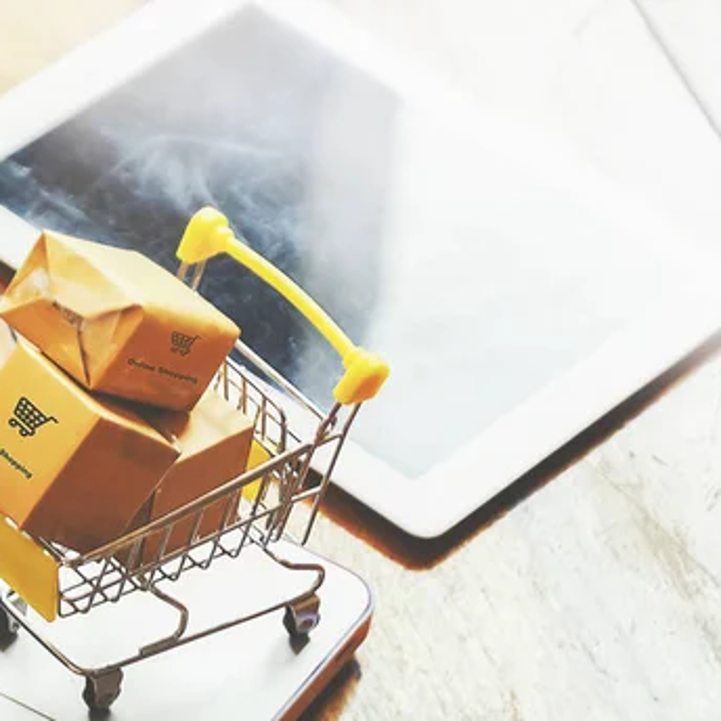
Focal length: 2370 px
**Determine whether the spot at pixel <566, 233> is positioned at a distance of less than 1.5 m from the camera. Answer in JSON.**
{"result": true}

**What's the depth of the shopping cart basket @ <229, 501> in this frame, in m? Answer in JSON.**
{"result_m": 0.674}

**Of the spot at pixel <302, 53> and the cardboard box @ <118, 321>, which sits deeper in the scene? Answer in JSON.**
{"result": "spot at pixel <302, 53>"}

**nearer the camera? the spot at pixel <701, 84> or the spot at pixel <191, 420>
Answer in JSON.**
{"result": "spot at pixel <191, 420>"}

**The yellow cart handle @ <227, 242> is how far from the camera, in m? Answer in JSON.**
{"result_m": 0.684}

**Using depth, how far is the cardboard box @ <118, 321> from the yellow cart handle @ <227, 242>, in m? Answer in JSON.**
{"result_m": 0.081}

